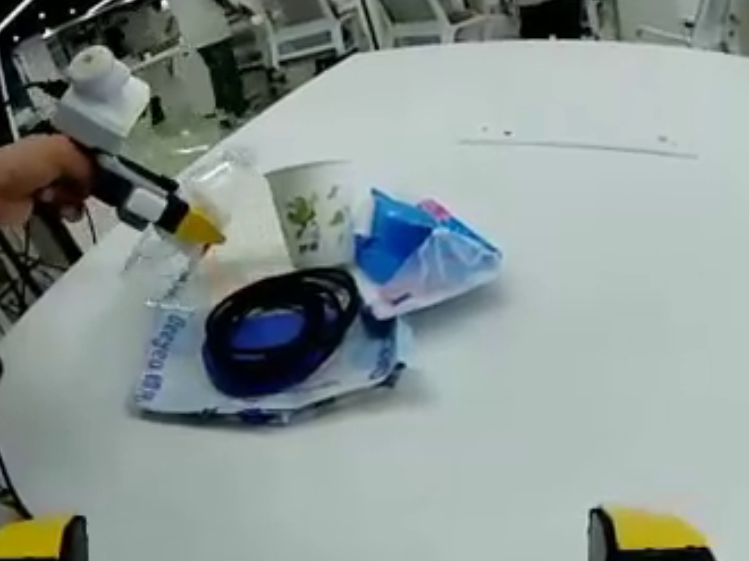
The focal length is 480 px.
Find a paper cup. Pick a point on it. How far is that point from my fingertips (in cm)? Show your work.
Where the fingertips would meet: at (371, 512), depth: about 12.8 cm
Paper cup: at (312, 194), depth: about 34.5 cm
Ahead = object depth - fingertip depth = 34.5 - 12.8 = 21.7 cm
Right of the fingertips: about -2.6 cm
Down from the fingertips: about -14.4 cm
Straight-line distance = sqrt(ahead^2 + right^2 + down^2) = sqrt(21.7^2 + (-2.6)^2 + (-14.4)^2) = 26.2 cm
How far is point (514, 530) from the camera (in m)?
0.202
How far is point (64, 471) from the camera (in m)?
0.311
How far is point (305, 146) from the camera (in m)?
0.655
